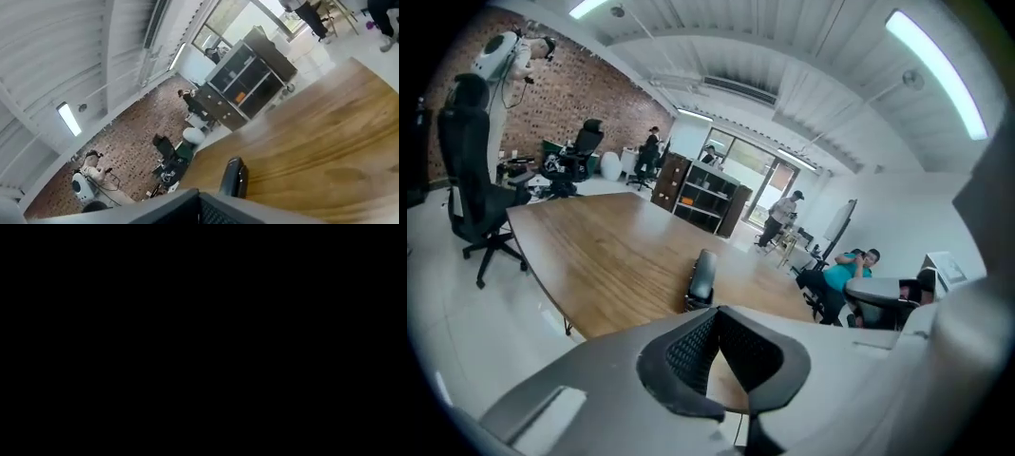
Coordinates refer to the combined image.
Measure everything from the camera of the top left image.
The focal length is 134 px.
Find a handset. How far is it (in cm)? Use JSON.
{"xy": [234, 177], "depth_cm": 30.9}
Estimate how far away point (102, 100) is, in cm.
280.1
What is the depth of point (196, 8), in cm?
311.7
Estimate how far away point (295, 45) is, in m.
2.519
